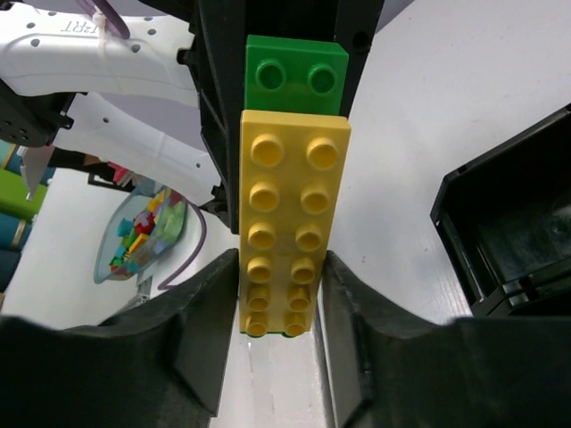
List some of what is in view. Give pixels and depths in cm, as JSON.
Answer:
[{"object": "green brick", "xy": [296, 76], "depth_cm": 10.6}]

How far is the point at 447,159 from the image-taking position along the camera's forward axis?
41.6cm

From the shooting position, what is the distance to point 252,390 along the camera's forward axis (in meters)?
0.50

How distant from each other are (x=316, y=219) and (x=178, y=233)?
0.77 m

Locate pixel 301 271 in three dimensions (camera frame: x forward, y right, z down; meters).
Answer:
(0.133, 0.003, 0.022)

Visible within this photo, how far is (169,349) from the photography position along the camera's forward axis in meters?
0.07

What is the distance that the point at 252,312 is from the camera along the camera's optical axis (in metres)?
0.15

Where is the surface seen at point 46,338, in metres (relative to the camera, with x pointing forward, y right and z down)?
(0.038, -0.027, 0.014)

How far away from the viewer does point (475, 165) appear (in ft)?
1.00

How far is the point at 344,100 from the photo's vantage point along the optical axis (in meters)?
0.14

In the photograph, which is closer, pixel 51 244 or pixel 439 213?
pixel 439 213

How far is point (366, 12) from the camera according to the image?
0.14 metres

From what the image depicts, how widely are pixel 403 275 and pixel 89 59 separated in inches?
14.67

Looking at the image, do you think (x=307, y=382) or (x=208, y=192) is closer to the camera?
(x=307, y=382)

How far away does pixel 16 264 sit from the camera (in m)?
1.99

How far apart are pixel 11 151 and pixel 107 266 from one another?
1812mm

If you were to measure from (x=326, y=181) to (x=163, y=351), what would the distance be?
0.07 m

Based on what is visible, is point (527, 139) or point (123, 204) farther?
point (123, 204)
